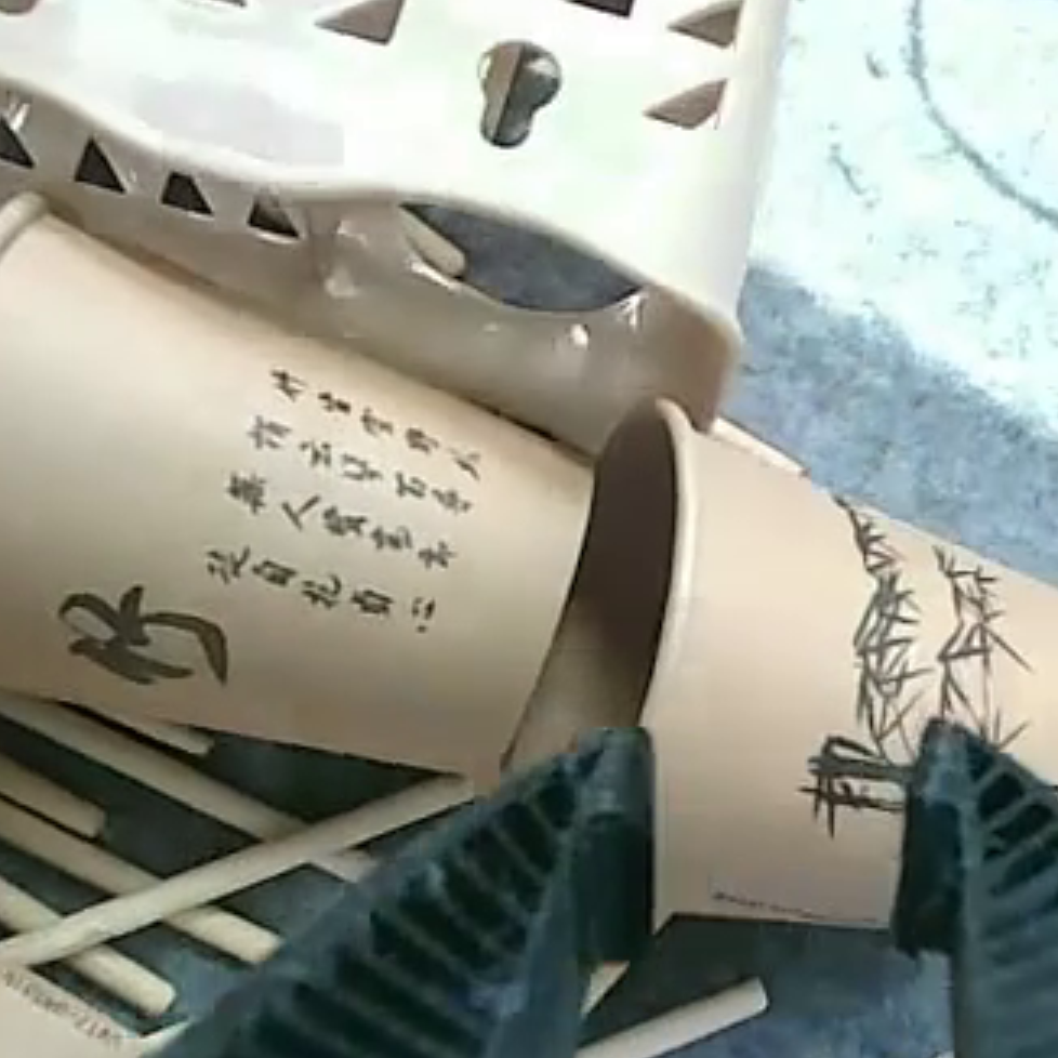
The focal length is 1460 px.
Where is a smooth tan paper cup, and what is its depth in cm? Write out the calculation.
Pixel: (141, 501)
Endpoints: (142, 712), (291, 338)
Apparent size = sqrt((291 - 142)**2 + (712 - 338)**2) = 403 px
Real size ~ 5.5 cm
Depth = focal length * real size / apparent size = 1460 * 5.5 / 403 = 19.9 cm
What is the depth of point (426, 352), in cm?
21.8
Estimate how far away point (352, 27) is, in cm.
21.1
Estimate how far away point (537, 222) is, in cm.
20.1
